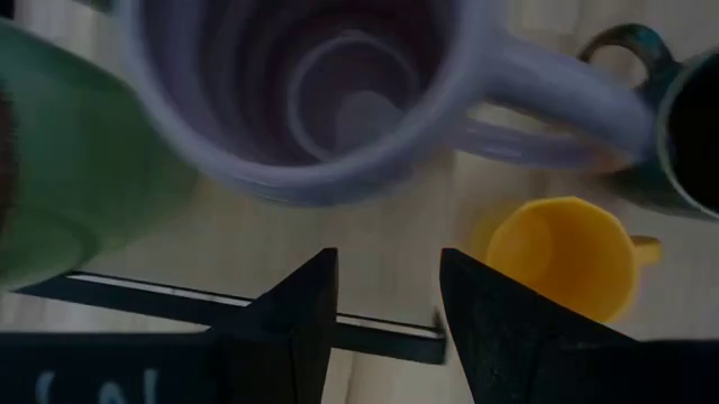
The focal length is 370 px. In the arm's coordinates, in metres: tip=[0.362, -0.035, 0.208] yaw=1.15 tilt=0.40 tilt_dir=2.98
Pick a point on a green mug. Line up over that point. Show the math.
Green mug: pixel (665, 184)
Where the gripper would land: (399, 249)
Gap right in the image ≈ 0.149 m
Gap up in the image ≈ 0.033 m
Image right, in the arm's axes = (cos(yaw), sin(yaw)) = (cos(1.15), sin(1.15)) = (0.408, 0.913)
Image up, in the arm's axes = (-sin(yaw), cos(yaw)) = (-0.913, 0.408)
Move = gap right · image right + gap up · image up = 0.149 · (0.408, 0.913) + 0.033 · (-0.913, 0.408) = (0.031, 0.150) m
Goal = tip + move = (0.362, -0.035) + (0.031, 0.150) = (0.393, 0.115) m
Distance to move = √(0.031² + 0.150²) = 0.153 m
Lined up before moving (within 0.02 m)? 0.153 ≥ 0.02, so no
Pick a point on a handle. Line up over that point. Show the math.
Handle: pixel (647, 246)
Where the gripper would land: (399, 249)
Gap right in the image ≈ 0.156 m
Gap up in the image ≈ -0.004 m
Image right, in the arm's axes = (cos(yaw), sin(yaw)) = (cos(1.15), sin(1.15)) = (0.408, 0.913)
Image up, in the arm's axes = (-sin(yaw), cos(yaw)) = (-0.913, 0.408)
Move = gap right · image right + gap up · image up = 0.156 · (0.408, 0.913) + (-0.004) · (-0.913, 0.408) = (0.067, 0.141) m
Goal = tip + move = (0.362, -0.035) + (0.067, 0.141) = (0.429, 0.106) m
Distance to move = √(0.067² + 0.141²) = 0.156 m
Lined up before moving (within 0.02 m)? 0.156 ≥ 0.02, so no
